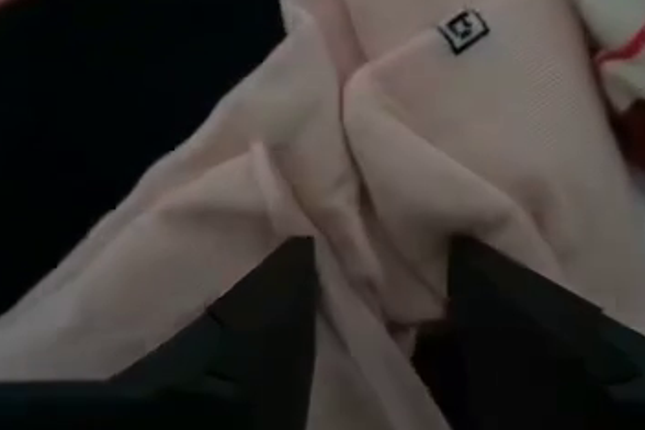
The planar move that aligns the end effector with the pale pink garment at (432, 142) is 0 inches to the right and 1 inch up.
